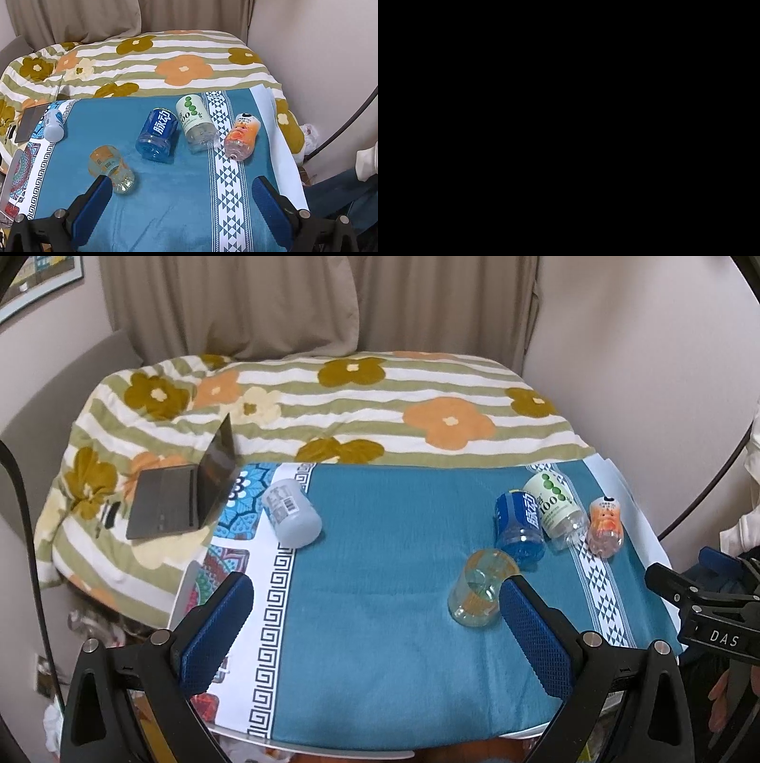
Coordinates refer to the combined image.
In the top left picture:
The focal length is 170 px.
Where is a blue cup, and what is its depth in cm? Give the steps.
Pixel: (158, 132)
Opposite edges: (152, 161), (161, 108)
Size in pixels = sqrt((161 - 152)^2 + (161 - 108)^2) = 54 px
Physical size: about 10.2 cm
Depth = focal length * physical size / size in pixels = 170 * 10.2 / 54 = 32.1 cm
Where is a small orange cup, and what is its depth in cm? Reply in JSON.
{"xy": [243, 136], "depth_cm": 28.7}
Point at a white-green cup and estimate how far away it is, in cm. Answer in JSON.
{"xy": [195, 121], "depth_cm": 30.7}
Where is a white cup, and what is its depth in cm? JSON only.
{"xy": [53, 124], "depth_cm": 32.7}
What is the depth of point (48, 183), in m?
0.289
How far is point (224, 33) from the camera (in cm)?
114.0
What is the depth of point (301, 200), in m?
0.208
